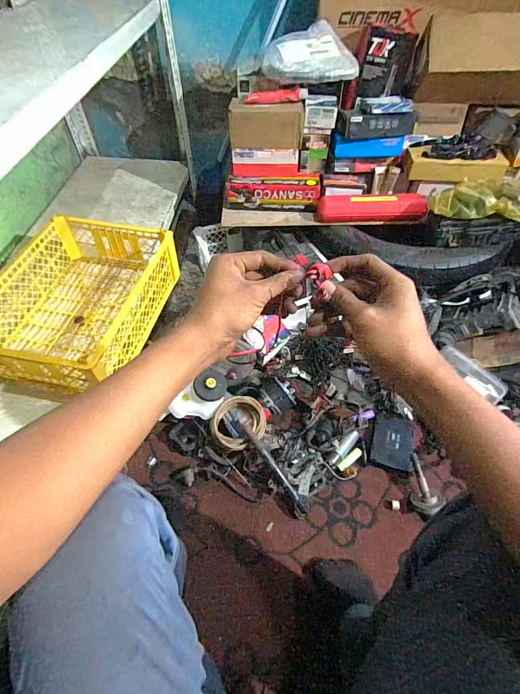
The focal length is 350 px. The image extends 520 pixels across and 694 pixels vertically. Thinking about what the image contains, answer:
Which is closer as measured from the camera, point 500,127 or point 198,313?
point 198,313

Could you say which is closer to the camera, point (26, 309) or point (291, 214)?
point (26, 309)

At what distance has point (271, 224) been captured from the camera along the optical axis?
1023 mm

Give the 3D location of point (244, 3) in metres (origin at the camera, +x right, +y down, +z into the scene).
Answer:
(-0.043, -0.945, 0.971)

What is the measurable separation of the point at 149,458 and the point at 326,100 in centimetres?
97.3

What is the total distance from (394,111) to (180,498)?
102.2 cm

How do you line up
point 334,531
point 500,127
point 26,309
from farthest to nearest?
point 500,127 → point 26,309 → point 334,531

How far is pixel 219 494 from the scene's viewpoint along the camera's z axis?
766mm

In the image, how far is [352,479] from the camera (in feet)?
2.55

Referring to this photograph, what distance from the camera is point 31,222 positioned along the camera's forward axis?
1068 mm

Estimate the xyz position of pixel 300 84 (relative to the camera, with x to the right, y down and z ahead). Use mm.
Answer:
(98, -636, 855)

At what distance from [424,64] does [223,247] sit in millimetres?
711

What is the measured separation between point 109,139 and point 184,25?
1.484 feet

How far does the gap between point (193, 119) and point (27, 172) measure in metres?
0.57

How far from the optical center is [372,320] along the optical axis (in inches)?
12.37

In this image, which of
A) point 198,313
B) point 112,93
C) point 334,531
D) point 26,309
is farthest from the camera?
point 112,93

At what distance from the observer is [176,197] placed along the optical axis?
1168 mm

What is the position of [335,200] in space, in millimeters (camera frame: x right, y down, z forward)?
(206, -399, 962)

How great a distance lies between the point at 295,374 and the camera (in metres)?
0.86

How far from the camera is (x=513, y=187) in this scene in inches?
33.19

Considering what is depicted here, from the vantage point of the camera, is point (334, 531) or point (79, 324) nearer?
point (334, 531)

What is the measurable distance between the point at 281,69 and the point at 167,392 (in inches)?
34.88

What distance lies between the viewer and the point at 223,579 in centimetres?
69.5
